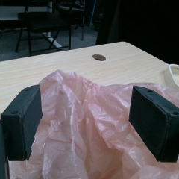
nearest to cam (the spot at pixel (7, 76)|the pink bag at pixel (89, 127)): pink bag at pixel (89, 127)
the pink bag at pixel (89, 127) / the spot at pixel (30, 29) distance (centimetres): 131.5
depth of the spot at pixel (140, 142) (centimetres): 19.4
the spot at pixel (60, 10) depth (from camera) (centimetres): 208.8
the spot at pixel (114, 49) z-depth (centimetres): 68.6
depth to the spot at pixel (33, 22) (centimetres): 134.8
